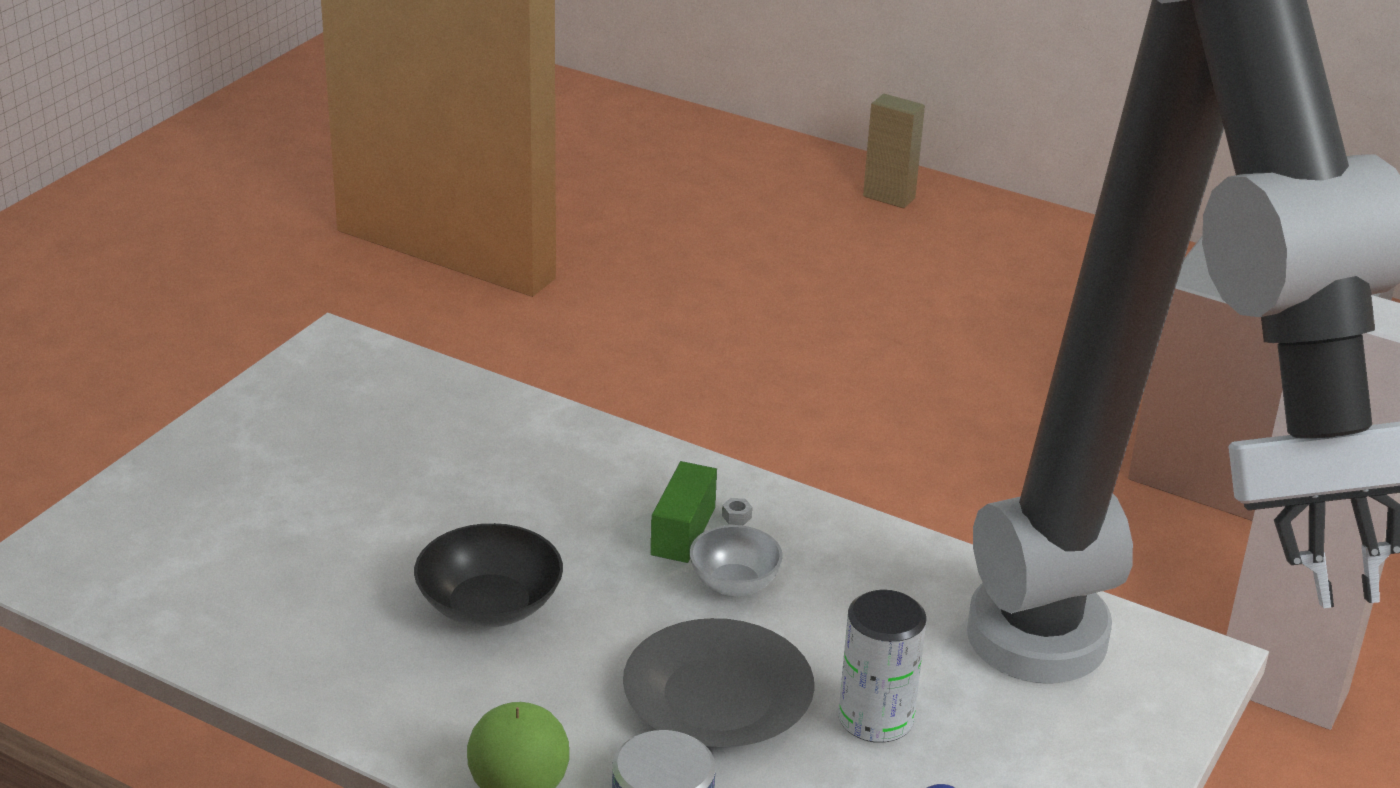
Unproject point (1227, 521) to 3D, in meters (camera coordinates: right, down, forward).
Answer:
(0.883, 0.213, 3.501)

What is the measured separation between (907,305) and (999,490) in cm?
60.6

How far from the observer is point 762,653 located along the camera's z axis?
1873 millimetres

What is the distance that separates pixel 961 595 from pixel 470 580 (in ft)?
1.513

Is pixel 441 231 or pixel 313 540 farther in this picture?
pixel 441 231

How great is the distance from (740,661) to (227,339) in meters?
2.211

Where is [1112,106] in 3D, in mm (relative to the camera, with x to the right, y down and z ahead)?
(836, -582, 4236)

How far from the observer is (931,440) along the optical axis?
366.8 centimetres

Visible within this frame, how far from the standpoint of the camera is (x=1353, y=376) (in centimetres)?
142.4

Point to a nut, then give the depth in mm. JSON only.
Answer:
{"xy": [737, 511], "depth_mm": 2043}

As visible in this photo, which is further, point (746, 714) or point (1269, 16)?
point (746, 714)

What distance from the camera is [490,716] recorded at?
1.704 m

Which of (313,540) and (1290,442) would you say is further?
(313,540)

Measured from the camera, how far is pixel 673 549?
1.989 m

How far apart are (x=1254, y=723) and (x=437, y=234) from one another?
183.2 centimetres

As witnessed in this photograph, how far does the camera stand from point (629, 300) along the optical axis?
13.203ft

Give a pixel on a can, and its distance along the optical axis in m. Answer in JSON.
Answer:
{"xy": [881, 665], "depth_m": 1.745}

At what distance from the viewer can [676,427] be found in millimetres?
3674

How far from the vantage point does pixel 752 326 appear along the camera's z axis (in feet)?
12.996
